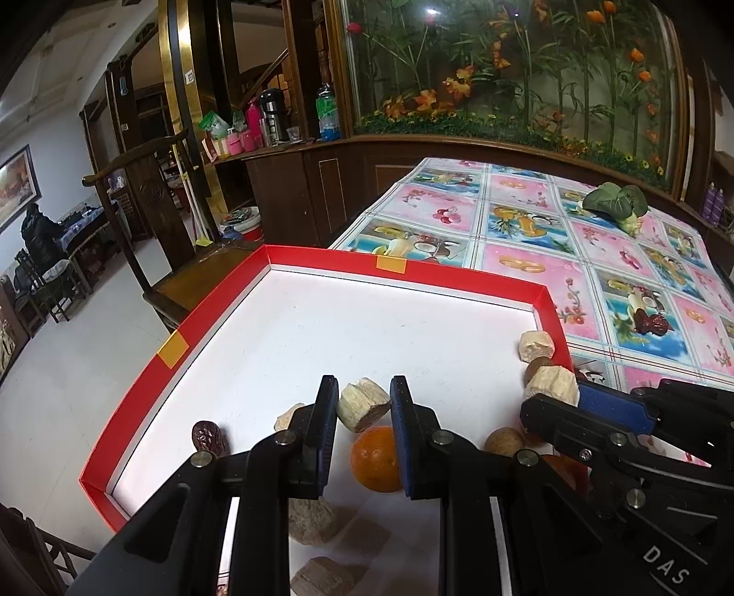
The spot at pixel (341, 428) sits 0.14 m from the camera.
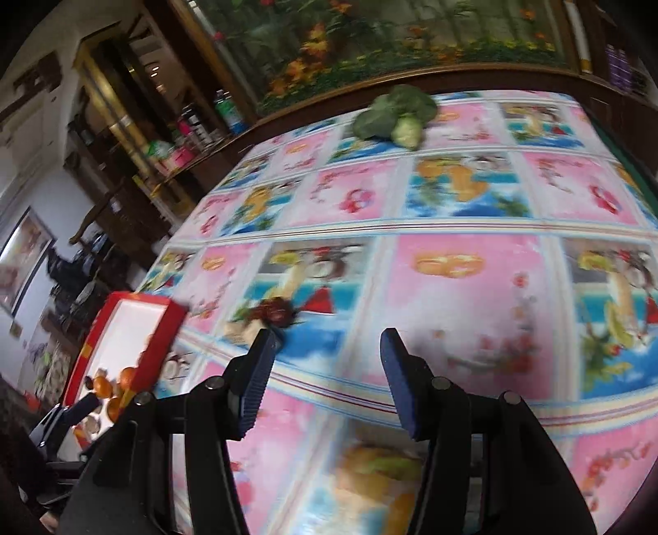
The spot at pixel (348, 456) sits 0.12 m from the camera.
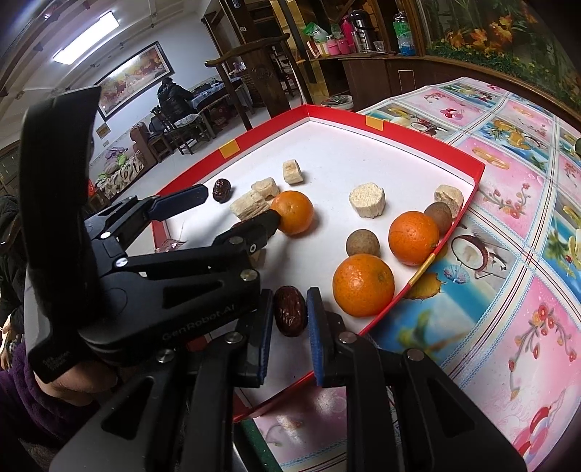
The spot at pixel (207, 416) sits 0.04 m from the camera.
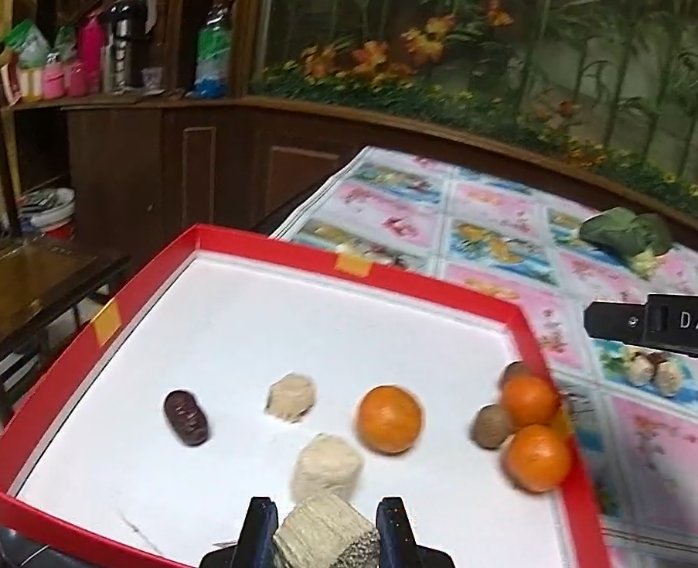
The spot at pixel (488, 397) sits 0.27 m from the camera.
